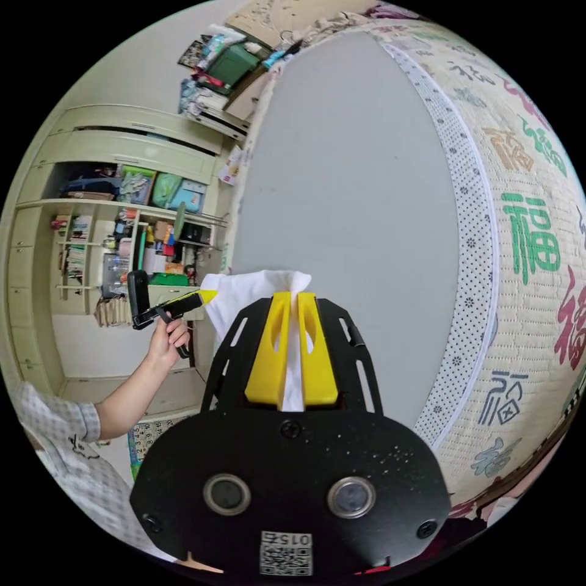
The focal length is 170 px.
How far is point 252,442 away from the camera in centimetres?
4.1
